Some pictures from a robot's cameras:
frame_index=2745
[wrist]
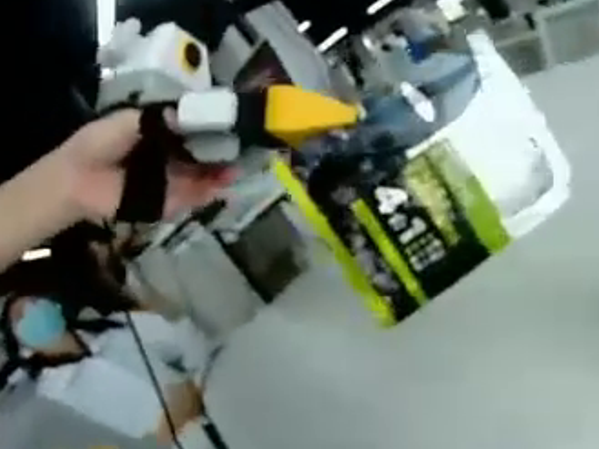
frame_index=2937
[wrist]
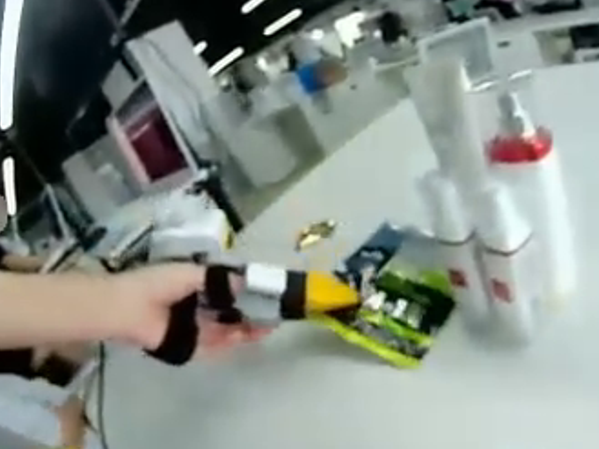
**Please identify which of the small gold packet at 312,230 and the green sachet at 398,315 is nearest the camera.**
green sachet

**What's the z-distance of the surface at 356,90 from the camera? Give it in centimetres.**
276.7

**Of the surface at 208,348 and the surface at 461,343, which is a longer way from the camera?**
surface at 208,348

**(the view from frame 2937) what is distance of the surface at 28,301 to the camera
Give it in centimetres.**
22.9

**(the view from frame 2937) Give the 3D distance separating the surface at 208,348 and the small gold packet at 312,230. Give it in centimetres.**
30.3

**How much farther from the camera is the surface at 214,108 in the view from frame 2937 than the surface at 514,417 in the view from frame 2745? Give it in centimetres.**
360.7

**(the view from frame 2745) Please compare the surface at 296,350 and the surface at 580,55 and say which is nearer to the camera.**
surface at 296,350

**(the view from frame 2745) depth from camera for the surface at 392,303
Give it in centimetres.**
20.5

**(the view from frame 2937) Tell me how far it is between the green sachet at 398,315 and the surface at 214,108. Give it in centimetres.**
384.1

